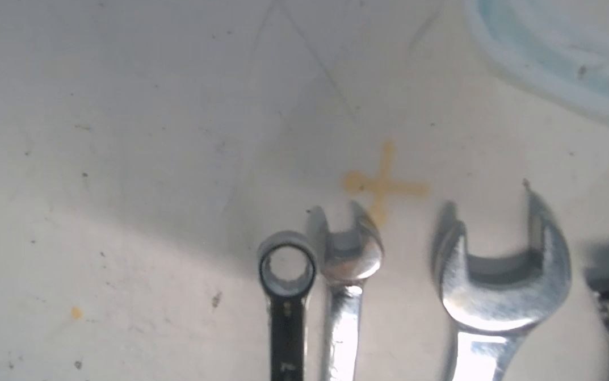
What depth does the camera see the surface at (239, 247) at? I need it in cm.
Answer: 12.1
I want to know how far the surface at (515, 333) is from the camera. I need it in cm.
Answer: 11.8
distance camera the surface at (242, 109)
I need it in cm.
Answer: 11.0
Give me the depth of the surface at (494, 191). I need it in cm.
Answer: 11.0
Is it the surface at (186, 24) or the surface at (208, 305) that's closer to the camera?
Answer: surface at (186, 24)
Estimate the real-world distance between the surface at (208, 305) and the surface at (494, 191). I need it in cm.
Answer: 9.5
